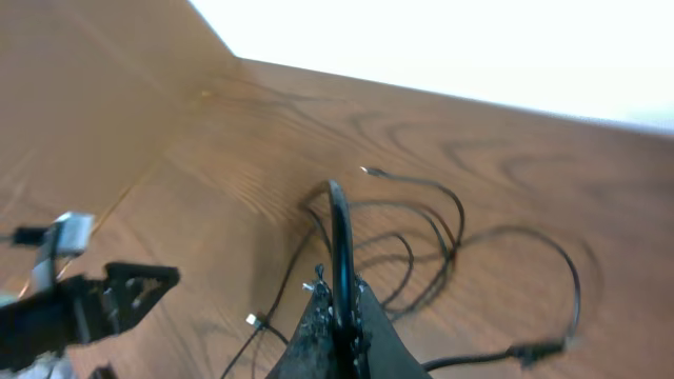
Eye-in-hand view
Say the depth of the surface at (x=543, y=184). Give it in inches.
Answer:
17.9in
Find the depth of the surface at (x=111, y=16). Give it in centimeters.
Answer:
74.5cm
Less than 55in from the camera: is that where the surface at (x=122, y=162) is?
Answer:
yes
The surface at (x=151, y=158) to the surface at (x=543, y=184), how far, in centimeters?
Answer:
90.3cm
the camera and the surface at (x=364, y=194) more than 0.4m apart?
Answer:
yes
